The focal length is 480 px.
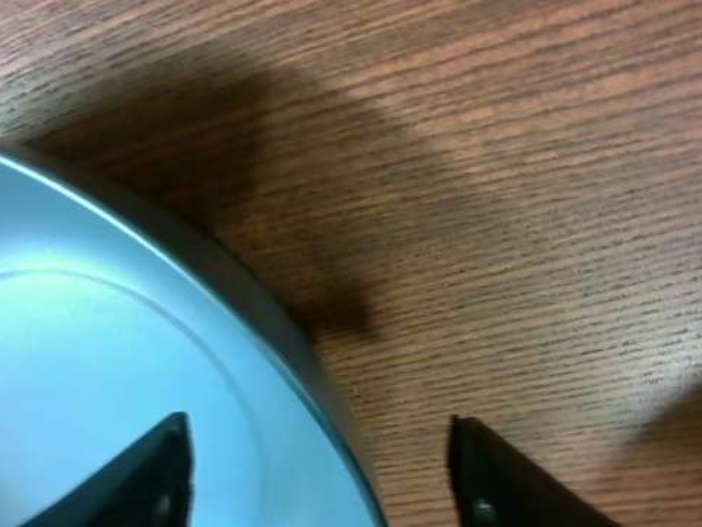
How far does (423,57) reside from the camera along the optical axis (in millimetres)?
101

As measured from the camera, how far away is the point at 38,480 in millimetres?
150

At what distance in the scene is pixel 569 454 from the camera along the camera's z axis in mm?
124

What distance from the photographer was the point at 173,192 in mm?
116

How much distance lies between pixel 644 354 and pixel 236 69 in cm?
11.6

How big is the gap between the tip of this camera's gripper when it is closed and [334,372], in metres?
0.031

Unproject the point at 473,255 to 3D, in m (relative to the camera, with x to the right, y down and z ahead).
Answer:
(0.028, -0.002, 0.112)

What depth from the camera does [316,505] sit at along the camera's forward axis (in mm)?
130

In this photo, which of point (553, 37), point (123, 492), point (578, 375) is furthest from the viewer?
point (578, 375)

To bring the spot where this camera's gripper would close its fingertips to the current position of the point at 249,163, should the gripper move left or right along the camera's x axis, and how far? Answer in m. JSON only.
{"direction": "left", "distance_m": 0.020}

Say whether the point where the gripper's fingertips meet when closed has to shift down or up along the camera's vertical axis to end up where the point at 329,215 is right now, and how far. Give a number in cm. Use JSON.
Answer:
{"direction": "up", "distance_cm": 4.6}

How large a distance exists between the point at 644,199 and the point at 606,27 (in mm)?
37

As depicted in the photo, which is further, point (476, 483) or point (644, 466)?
point (644, 466)

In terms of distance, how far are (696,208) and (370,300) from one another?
74mm

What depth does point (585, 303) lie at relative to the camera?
0.113 m

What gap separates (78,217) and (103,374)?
0.167ft

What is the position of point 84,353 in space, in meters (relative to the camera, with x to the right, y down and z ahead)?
(-0.076, 0.026, 0.132)

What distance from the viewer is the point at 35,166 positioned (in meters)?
0.067

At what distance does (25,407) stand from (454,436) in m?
0.129

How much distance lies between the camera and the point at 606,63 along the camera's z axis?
9.8 cm

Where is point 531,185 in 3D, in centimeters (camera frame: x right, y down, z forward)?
(4.0, -1.7, 10.6)

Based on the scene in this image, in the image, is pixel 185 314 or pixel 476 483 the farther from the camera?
pixel 185 314

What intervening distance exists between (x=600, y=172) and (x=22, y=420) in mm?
175

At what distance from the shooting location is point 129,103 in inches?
4.37

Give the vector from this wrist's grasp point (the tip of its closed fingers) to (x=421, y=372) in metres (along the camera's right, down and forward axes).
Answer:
(0.022, -0.007, 0.028)

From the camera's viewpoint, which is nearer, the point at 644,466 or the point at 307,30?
the point at 307,30

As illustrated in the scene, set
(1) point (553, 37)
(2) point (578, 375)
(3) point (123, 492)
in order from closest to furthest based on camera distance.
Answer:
(3) point (123, 492) < (1) point (553, 37) < (2) point (578, 375)
